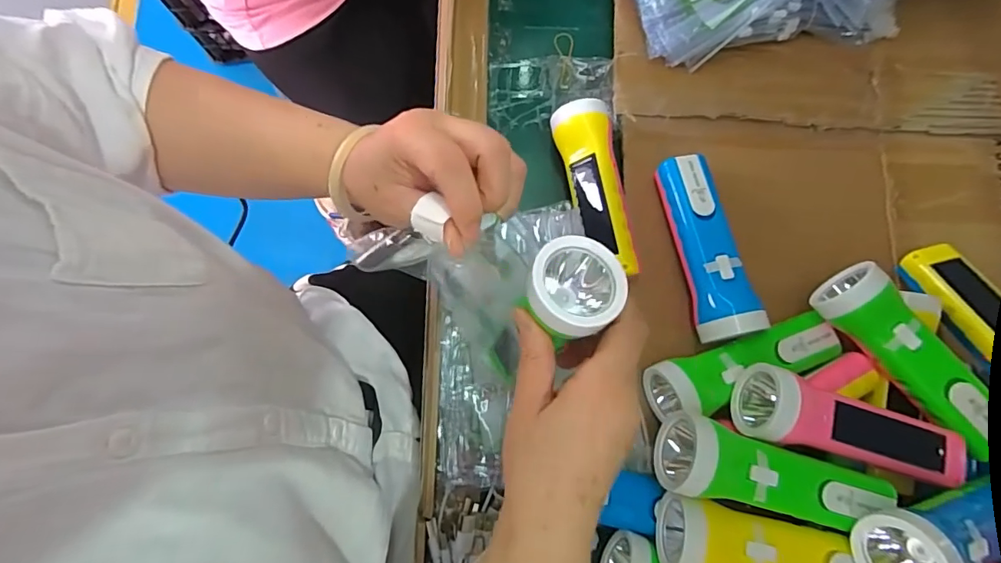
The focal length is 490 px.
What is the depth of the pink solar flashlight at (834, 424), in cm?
35.9
